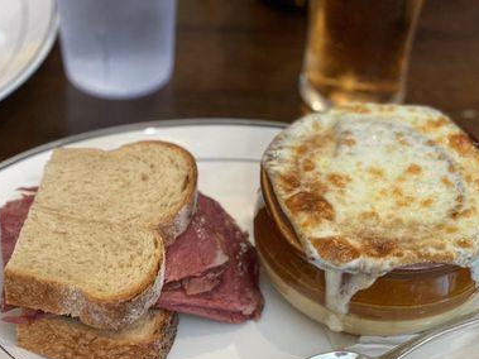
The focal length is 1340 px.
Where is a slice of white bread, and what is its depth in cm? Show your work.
Pixel: (103, 233)
Endpoints: (37, 309), (176, 147)
Size in the image = sqrt((176 - 37)^2 + (309 - 147)^2) = 213 px
True size ≈ 10.8 cm
Depth = focal length * true size / size in the image = 1340 * 10.8 / 213 = 67.9 cm
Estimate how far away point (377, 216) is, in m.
0.658
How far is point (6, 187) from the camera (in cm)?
73.1
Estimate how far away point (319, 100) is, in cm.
85.8
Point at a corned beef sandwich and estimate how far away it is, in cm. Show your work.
Pixel: (121, 258)
Endpoints: (5, 268), (250, 245)
Size in the image = sqrt((250 - 5)^2 + (268 - 245)^2) = 246 px
True size ≈ 12.4 cm
Depth = focal length * true size / size in the image = 1340 * 12.4 / 246 = 67.5 cm
